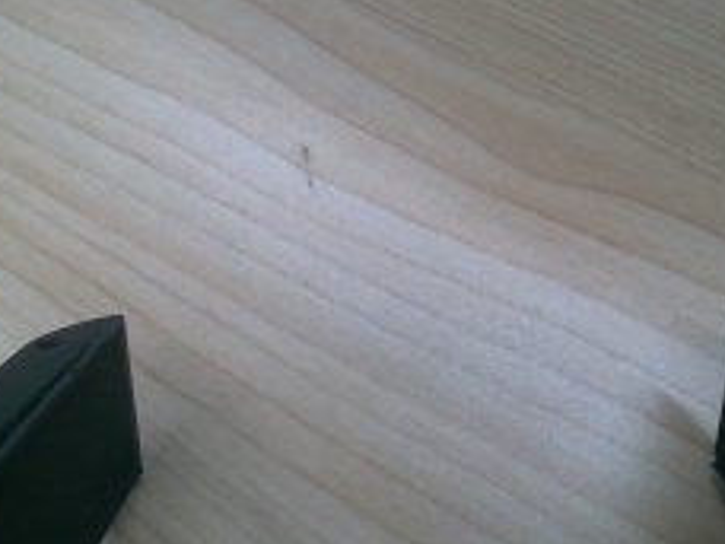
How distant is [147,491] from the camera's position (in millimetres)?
97

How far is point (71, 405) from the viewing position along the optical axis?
0.070 meters

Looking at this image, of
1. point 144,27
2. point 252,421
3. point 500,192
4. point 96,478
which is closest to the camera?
point 96,478

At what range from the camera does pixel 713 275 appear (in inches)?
4.47

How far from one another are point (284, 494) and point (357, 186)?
5.5 cm

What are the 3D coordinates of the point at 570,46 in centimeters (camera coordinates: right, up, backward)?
(4.2, 4.6, -14.1)

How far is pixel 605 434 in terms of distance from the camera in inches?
3.95

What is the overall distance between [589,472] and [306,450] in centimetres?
4.1

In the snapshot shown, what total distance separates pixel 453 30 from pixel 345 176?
4.3 cm

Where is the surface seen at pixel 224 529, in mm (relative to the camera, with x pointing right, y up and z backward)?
(-19, -35, -94)

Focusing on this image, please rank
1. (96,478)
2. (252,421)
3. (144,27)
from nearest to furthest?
(96,478) → (252,421) → (144,27)

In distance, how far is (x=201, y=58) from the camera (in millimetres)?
140

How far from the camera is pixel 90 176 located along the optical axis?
0.411ft

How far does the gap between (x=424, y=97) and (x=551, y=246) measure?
0.039 meters

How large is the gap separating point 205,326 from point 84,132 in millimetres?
49

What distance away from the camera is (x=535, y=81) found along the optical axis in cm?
13.6

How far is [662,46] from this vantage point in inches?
5.54

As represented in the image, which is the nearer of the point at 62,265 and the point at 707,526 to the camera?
the point at 707,526

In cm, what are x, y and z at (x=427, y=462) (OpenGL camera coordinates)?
(0.9, -2.7, -9.8)

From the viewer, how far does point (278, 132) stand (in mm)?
130

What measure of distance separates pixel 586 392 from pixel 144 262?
0.243 ft

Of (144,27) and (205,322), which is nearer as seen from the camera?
(205,322)
